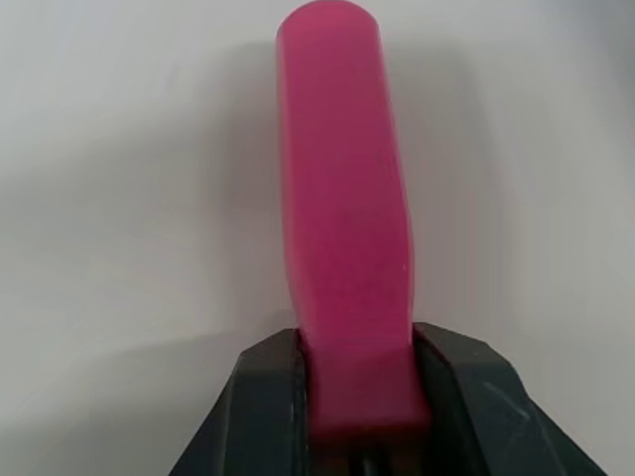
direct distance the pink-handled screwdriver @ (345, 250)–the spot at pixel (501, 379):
3.0 centimeters
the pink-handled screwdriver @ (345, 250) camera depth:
9.3 centimeters
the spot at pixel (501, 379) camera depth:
7.3 centimeters
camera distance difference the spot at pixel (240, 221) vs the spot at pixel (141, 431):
2.1 centimeters
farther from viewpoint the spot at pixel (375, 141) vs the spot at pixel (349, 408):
The spot at pixel (375, 141)
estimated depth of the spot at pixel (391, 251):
9.3 centimeters
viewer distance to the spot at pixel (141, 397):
9.8 centimeters
